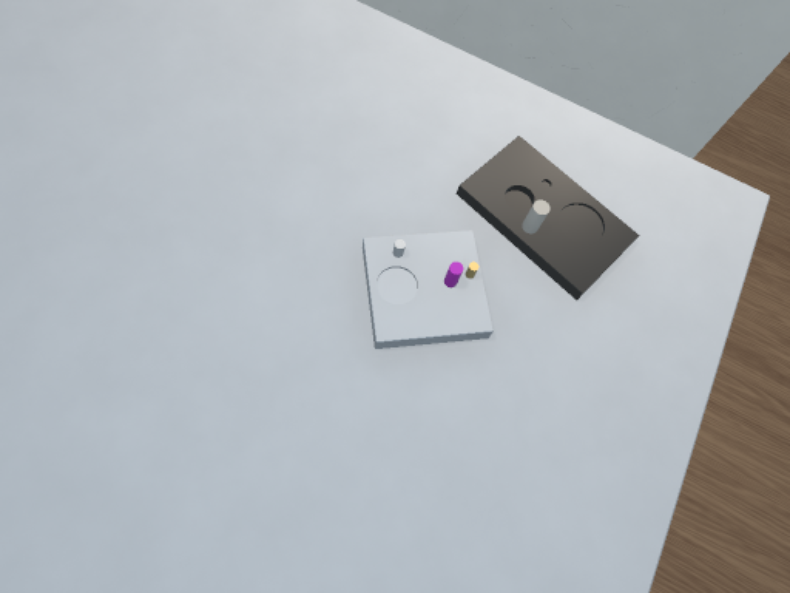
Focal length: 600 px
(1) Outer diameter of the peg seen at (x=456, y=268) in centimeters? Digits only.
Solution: 1.2
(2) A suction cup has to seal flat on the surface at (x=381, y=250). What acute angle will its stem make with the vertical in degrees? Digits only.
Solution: 0
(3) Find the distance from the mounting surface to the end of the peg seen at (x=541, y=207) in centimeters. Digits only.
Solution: 3.4
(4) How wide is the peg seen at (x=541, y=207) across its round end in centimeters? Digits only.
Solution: 1.6
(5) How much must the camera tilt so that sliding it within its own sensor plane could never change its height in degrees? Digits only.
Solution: 24
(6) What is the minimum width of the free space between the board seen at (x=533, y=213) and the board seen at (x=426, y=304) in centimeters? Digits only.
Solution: 2.9
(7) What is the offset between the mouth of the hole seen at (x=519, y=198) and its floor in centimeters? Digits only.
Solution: 1.0
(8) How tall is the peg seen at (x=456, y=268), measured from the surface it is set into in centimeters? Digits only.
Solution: 2.7
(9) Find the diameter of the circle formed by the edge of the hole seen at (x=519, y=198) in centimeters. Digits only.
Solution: 3.0
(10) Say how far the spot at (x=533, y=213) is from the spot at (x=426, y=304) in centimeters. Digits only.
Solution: 12.7
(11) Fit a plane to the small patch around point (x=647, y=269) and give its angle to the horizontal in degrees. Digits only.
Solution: 0
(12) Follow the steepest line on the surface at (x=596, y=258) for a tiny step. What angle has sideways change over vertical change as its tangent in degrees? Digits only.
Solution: 90
